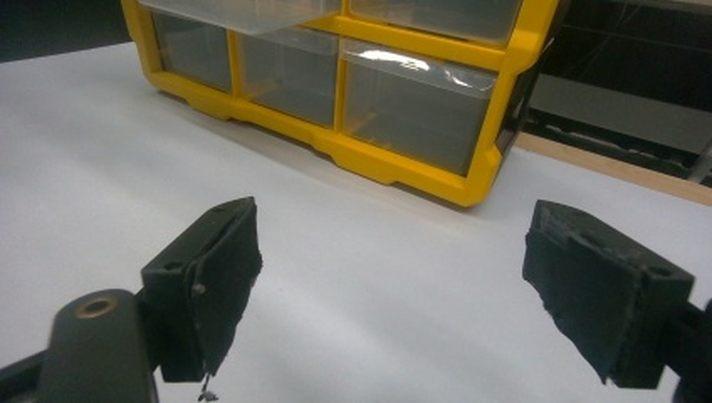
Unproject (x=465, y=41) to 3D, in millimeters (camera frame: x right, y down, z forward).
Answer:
(71, -102, 232)

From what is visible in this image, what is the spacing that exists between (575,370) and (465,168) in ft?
0.475

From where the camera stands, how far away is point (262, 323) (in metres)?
0.193

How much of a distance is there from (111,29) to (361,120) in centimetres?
49.4

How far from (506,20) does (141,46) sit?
372 mm

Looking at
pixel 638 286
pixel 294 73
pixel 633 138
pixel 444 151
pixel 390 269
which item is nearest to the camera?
pixel 638 286

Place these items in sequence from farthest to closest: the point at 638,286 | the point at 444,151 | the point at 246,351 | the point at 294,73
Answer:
1. the point at 294,73
2. the point at 444,151
3. the point at 246,351
4. the point at 638,286

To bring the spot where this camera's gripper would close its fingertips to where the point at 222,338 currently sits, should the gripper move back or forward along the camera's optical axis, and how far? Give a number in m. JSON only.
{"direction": "back", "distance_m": 0.037}

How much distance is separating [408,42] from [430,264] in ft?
0.489

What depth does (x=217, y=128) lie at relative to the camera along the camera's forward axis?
0.363 m

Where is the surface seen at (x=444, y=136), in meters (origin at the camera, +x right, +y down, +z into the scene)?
(0.066, -0.048, 0.271)

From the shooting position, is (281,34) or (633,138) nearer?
(281,34)

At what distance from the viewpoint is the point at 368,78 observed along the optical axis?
28.1cm

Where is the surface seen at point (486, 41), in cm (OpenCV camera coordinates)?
(8.1, -9.9, 22.5)

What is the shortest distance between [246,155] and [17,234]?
0.536 feet

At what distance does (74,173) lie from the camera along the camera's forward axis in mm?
284

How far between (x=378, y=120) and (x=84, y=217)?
0.221 m

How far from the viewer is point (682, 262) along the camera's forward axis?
257 millimetres

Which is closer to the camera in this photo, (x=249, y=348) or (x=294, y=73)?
(x=249, y=348)

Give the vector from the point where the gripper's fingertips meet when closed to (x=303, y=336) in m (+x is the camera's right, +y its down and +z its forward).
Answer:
(-0.036, 0.064, 0.076)

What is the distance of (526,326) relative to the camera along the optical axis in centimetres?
20.4

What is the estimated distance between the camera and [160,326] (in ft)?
0.215

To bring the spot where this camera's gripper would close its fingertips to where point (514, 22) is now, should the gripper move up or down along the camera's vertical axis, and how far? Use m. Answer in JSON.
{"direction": "up", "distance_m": 0.111}

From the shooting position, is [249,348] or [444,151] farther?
[444,151]

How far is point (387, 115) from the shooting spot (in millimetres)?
289

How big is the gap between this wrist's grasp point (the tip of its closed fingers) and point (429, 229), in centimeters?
16.0

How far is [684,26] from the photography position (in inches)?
55.75
